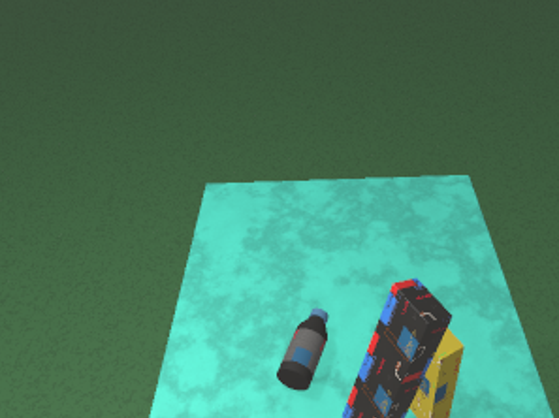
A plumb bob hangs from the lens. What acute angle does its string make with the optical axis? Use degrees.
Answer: 49
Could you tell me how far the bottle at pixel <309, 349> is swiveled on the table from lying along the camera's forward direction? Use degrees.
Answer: 26
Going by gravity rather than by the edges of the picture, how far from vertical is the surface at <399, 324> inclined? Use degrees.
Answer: 18
